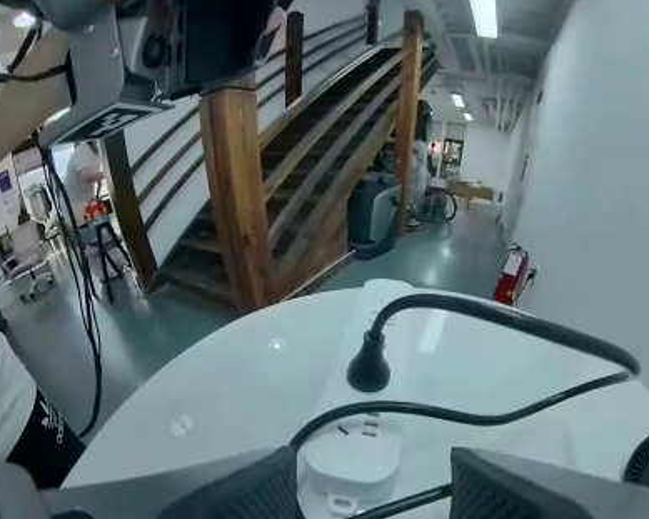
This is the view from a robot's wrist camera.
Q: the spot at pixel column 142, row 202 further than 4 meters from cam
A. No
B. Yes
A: A
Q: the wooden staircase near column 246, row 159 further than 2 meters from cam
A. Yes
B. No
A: B
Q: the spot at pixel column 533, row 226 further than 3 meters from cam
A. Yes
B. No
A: B
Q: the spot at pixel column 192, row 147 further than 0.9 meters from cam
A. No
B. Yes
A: B
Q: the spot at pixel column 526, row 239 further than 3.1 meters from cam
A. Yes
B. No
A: B
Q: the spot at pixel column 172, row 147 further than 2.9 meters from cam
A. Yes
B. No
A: B
